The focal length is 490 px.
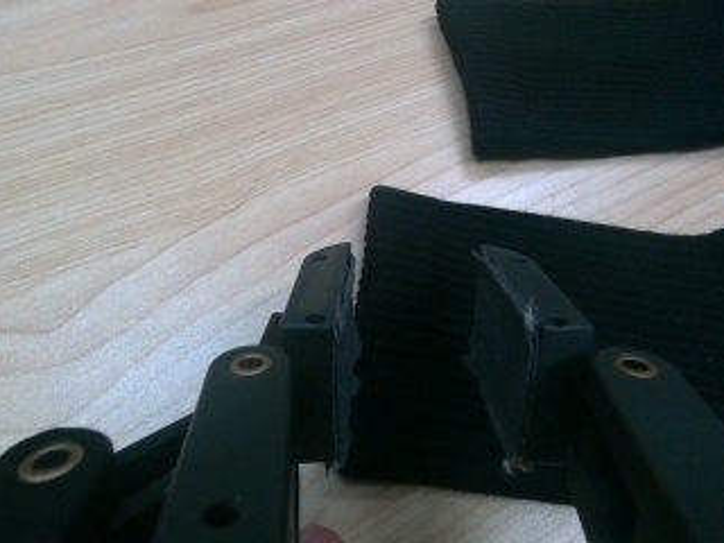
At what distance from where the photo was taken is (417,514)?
0.105m

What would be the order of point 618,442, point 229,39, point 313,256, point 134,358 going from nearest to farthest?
1. point 618,442
2. point 313,256
3. point 134,358
4. point 229,39

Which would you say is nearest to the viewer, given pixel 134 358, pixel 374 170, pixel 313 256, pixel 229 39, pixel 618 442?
pixel 618 442

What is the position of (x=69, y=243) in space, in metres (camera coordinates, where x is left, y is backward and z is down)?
(0.082, -0.136, -0.008)

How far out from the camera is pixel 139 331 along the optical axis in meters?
0.125

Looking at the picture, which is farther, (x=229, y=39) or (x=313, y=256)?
(x=229, y=39)

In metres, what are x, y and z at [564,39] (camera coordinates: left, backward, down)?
(-0.071, -0.169, -0.081)

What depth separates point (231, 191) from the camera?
145mm

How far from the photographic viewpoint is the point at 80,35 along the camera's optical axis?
0.576 ft

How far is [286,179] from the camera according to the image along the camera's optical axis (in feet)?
0.480

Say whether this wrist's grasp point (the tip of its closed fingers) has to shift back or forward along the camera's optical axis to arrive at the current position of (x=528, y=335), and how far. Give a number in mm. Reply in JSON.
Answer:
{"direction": "back", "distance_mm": 40}

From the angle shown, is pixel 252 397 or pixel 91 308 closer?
pixel 252 397

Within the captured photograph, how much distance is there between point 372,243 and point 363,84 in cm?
6.9

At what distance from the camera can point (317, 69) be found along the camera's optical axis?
168 millimetres

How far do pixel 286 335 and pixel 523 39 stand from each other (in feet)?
0.482

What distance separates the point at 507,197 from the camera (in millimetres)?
144

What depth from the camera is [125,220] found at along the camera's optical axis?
0.140m

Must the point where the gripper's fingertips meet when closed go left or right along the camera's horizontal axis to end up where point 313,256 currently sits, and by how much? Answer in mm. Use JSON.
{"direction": "left", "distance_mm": 21}

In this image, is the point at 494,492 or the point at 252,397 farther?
the point at 494,492

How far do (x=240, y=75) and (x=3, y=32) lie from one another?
0.297ft

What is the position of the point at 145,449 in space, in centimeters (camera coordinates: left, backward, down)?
(3.0, -6.7, 2.4)

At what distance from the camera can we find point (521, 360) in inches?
2.96

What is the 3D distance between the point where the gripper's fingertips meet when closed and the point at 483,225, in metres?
0.030

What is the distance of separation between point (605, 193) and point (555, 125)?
0.027 meters

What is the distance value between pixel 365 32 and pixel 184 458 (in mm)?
164

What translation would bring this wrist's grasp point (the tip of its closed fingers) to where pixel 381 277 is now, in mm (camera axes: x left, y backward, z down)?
(7, -4, -5)

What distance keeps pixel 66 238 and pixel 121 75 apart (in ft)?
0.211
